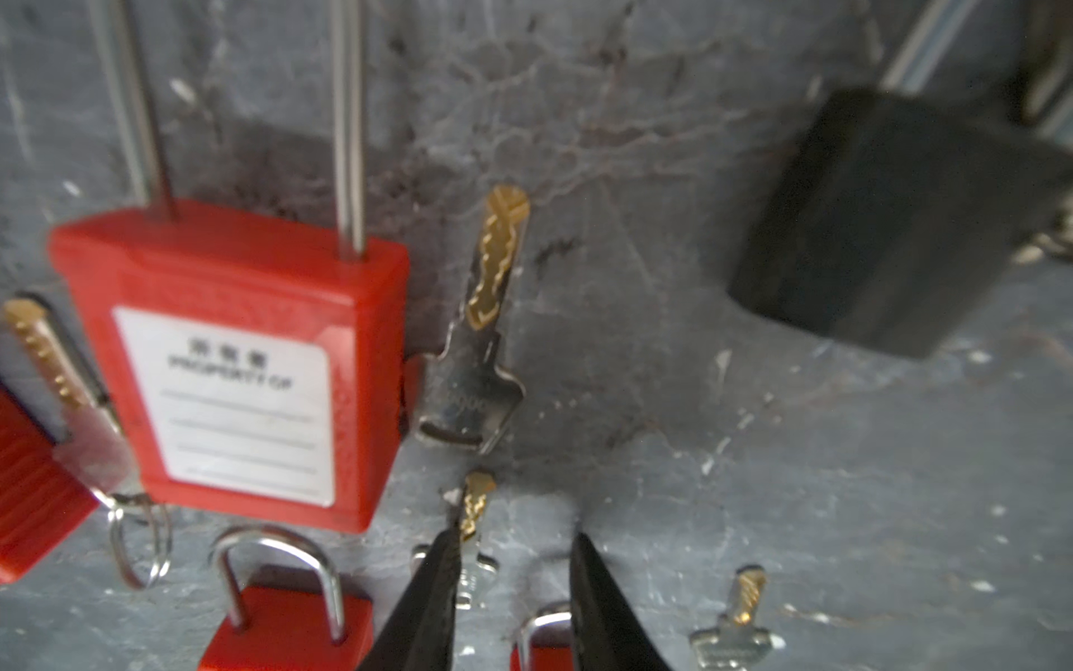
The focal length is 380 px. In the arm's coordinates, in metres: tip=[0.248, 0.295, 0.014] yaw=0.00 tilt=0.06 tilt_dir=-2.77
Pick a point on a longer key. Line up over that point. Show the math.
Longer key: at (482, 348)
Going straight down, the gripper lands at: (509, 534)
Offset right in the picture ≈ -0.005 m
Offset up in the picture ≈ 0.053 m
Picture right, in the arm's axes = (cos(yaw), sin(yaw)) = (cos(0.00), sin(0.00)) = (1.000, 0.000)
Picture up, in the arm's axes = (-sin(yaw), cos(yaw)) = (0.000, 1.000)
Move = offset right × picture right + offset up × picture up = -0.005 × (1.000, 0.000) + 0.053 × (0.000, 1.000) = (-0.005, 0.053) m
Target = tip + move = (0.248, 0.295) + (-0.005, 0.053) = (0.243, 0.348) m
Distance to move = √((-0.005)² + 0.053²) = 0.053 m
Lined up to begin with (within 0.02 m)? 0.053 ≥ 0.02, so no
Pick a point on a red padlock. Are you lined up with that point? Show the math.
Red padlock: at (232, 359)
Going straight down, the gripper lands at: (509, 534)
Offset right in the picture ≈ -0.036 m
Offset up in the picture ≈ 0.062 m
Picture right, in the arm's axes = (cos(yaw), sin(yaw)) = (cos(0.00), sin(0.00)) = (1.000, 0.000)
Picture up, in the arm's axes = (-sin(yaw), cos(yaw)) = (0.000, 1.000)
Move = offset right × picture right + offset up × picture up = -0.036 × (1.000, 0.000) + 0.062 × (0.000, 1.000) = (-0.036, 0.062) m
Target = tip + move = (0.248, 0.295) + (-0.036, 0.062) = (0.212, 0.357) m
Distance to move = √((-0.036)² + 0.062²) = 0.072 m
Lined up (within 0.02 m)? 0.072 ≥ 0.02, so no
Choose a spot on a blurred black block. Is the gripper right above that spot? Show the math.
Blurred black block: at (870, 221)
Going straight down, the gripper lands at: (509, 534)
Offset right in the picture ≈ 0.049 m
Offset up in the picture ≈ 0.078 m
Picture right, in the arm's axes = (cos(yaw), sin(yaw)) = (cos(0.00), sin(0.00)) = (1.000, 0.000)
Picture up, in the arm's axes = (-sin(yaw), cos(yaw)) = (0.000, 1.000)
Move = offset right × picture right + offset up × picture up = 0.049 × (1.000, 0.000) + 0.078 × (0.000, 1.000) = (0.049, 0.078) m
Target = tip + move = (0.248, 0.295) + (0.049, 0.078) = (0.297, 0.373) m
Distance to move = √(0.049² + 0.078²) = 0.092 m
Lined up (within 0.02 m)? 0.092 ≥ 0.02, so no
